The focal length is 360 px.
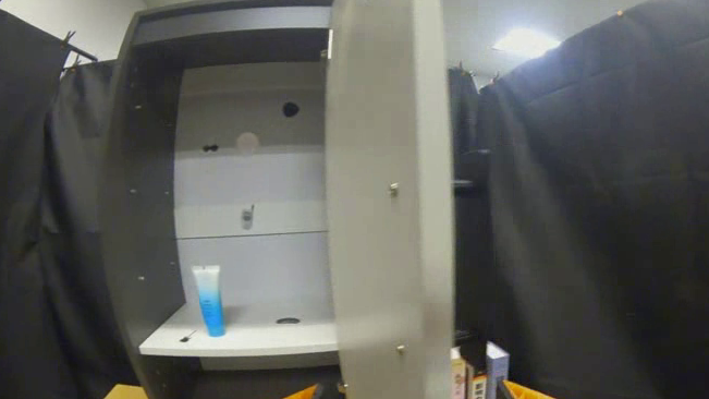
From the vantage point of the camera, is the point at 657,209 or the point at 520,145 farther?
the point at 520,145

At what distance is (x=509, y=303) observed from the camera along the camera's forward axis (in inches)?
44.76

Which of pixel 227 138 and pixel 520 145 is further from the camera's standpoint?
pixel 520 145

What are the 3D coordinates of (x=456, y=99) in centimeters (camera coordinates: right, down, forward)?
(46.2, -55.1, 158.1)

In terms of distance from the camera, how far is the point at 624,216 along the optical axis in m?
0.717

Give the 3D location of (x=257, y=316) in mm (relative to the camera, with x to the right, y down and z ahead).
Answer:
(-182, 233, 595)

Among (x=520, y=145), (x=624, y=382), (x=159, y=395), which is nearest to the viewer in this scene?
(x=159, y=395)

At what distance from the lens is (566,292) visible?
893 mm

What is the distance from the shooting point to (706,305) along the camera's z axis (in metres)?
0.439

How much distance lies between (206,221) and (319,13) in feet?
1.651

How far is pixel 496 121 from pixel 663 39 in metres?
0.878

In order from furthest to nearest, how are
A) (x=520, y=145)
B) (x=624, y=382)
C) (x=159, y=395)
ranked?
(x=520, y=145), (x=624, y=382), (x=159, y=395)

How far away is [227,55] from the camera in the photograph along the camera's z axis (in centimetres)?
64.6

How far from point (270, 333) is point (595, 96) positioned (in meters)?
1.055

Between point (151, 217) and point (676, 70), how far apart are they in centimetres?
116.2

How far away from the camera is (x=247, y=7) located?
0.494 m

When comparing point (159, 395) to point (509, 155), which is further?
point (509, 155)

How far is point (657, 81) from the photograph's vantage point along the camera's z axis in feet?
1.926

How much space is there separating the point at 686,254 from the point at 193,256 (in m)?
1.075

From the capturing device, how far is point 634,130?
0.685 m

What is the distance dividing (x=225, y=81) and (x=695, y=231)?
111.1 centimetres

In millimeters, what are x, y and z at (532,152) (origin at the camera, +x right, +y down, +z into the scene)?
(619, -209, 1149)

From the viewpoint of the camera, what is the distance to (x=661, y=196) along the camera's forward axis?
1.971 feet
